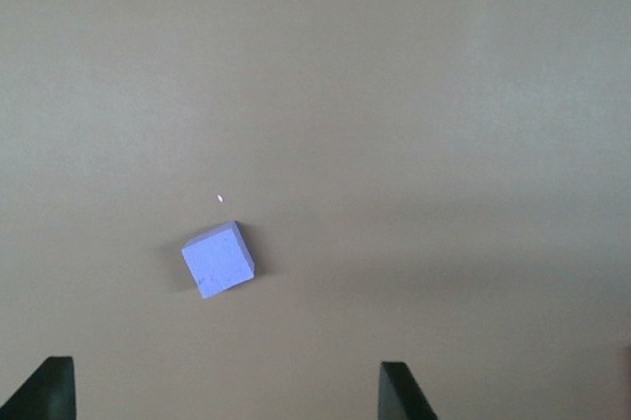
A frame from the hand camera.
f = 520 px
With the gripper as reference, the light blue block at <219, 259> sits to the left.
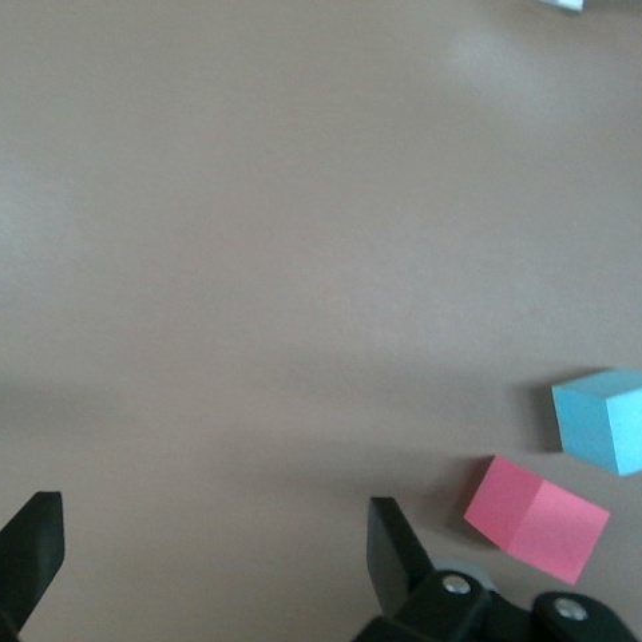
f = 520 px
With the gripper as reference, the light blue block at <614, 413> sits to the right.
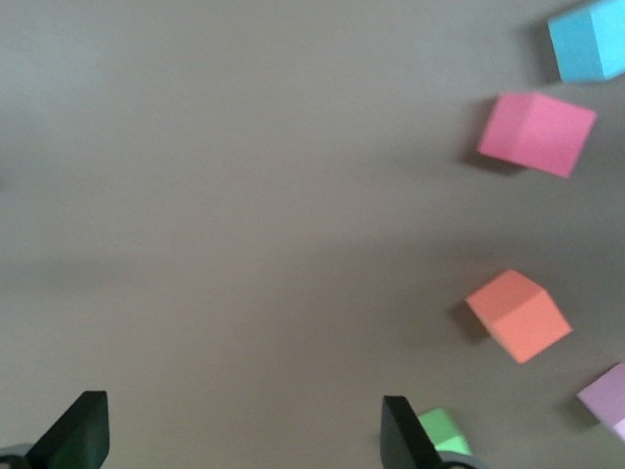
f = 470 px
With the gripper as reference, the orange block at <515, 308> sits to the right.
